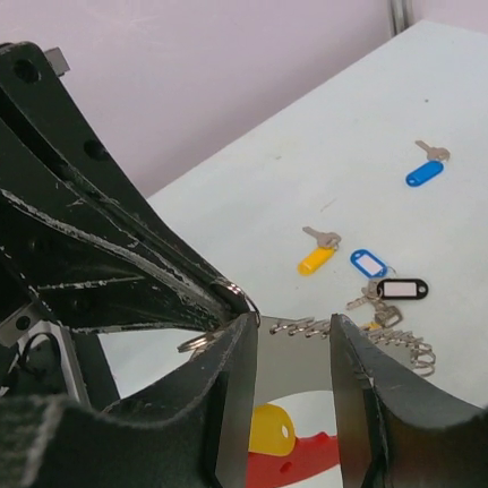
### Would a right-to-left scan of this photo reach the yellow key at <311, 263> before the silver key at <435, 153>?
No.

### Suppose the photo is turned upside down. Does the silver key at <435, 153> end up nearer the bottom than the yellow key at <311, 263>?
Yes.

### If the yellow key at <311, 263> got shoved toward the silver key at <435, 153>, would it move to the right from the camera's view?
Yes.

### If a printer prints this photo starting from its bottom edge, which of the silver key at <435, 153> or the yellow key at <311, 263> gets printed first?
The yellow key.

